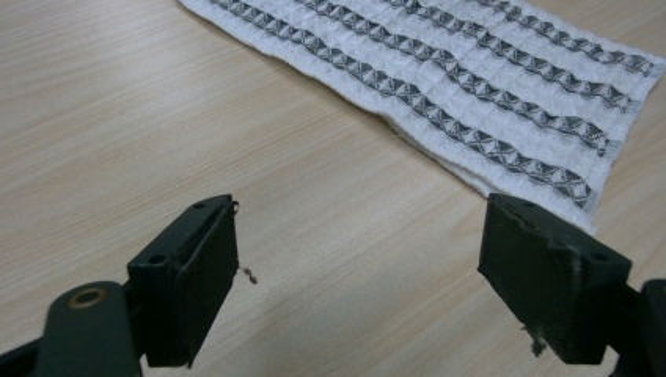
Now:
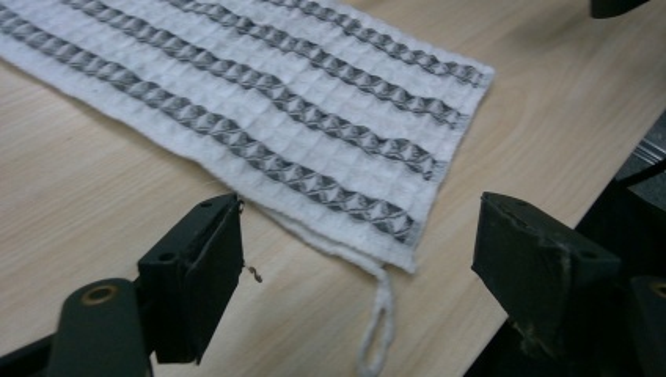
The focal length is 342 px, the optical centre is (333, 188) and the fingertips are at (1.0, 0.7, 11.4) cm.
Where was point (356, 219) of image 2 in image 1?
[537, 181]
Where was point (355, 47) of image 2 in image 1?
[518, 32]
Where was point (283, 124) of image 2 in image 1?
[456, 94]
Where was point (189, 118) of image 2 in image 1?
[372, 81]
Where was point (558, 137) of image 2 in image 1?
out of view
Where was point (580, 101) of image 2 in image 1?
out of view
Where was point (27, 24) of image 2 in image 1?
out of view
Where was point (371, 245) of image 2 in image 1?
[553, 205]
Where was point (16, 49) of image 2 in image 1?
[222, 15]
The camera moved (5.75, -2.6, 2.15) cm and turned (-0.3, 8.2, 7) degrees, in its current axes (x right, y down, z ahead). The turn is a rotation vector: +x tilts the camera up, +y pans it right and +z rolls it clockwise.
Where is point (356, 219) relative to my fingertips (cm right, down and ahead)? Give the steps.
Match in image 1: (537, 181)
Lens distortion: small
Without the rotation = (537, 181) rotated by (0.3, -8.2, -7) degrees = (473, 160)
Parallax in x = 473 - 356 = 117 px
Pixels from centre = 473 - 333 = 140 px
Depth = (focal length × move right - pixels from centre × move ahead) / parallax = (342 × 5.75 - 140 × 2.15) / 117 = (1966.5 - 301) / 117 = 1665.5 / 117 = 14.2 cm
Right of the camera = (x - centre x) × depth / focal length = (356 - 333) × 14.2 / 342 = 1.0 cm
Down from the camera = (y - centre y) × depth / focal length = (219 - 188) × 14.2 / 342 = 1.3 cm
Offset = (right, down, depth) - fingertips = (1.0, 1.3, 14.2) - (1.0, 0.7, 11.4) = (0.0, 0.6, 2.8) cm
Is that point where the fingertips would close? no
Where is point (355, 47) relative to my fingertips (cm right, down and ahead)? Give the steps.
Match in image 1: (518, 32)
Lens distortion: small
Without the rotation = (518, 32) rotated by (0.3, -8.2, -7) degrees = (441, 22)
Parallax in x = 441 - 355 = 86 px
Pixels from centre = 441 - 333 = 108 px
Depth = (focal length × move right - pixels from centre × move ahead) / parallax = (342 × 5.75 - 108 × 2.15) / 86 = (1966.5 - 232.2) / 86 = 1734.3 / 86 = 20.2 cm
Right of the camera = (x - centre x) × depth / focal length = (355 - 333) × 20.2 / 342 = 1.3 cm
Down from the camera = (y - centre y) × depth / focal length = (47 - 188) × 20.2 / 342 = -8.3 cm
Offset = (right, down, depth) - fingertips = (1.3, -8.3, 20.2) - (1.0, 0.7, 11.4) = (0.3, -9.0, 8.8) cm
Is that point where the fingertips would close? no
